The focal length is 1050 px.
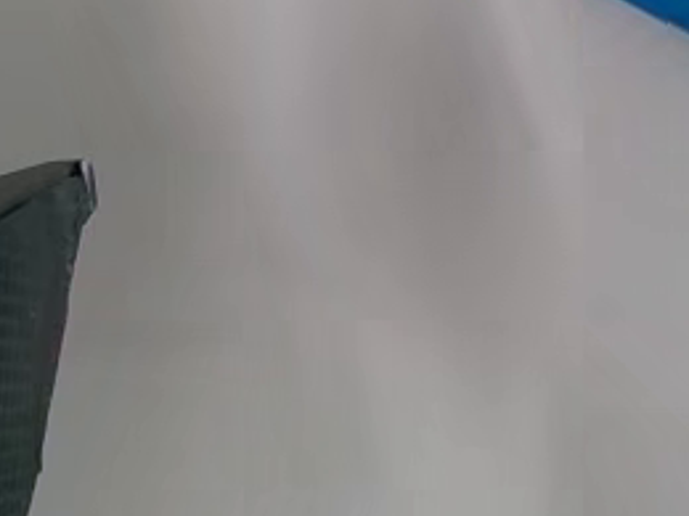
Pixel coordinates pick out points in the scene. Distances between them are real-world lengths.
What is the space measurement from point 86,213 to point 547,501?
79 millimetres

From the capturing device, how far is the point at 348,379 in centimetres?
15.6

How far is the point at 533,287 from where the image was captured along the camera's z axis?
165mm

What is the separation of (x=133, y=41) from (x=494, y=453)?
0.088 metres

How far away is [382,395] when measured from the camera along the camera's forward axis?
155 mm

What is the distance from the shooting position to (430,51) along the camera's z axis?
180mm

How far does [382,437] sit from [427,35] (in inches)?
2.79

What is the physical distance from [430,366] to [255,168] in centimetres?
4.3

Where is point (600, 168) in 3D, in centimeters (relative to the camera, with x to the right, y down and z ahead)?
(4.3, -1.5, 17.4)

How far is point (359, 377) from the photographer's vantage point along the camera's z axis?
0.156 m

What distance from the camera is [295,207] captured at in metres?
0.168

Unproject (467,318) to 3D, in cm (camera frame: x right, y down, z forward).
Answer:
(1.9, 0.9, 16.3)

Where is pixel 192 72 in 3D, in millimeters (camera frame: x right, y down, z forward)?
(-25, -31, 174)

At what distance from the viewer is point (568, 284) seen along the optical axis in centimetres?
16.5

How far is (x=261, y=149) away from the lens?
0.172 metres

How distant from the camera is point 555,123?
17.7cm
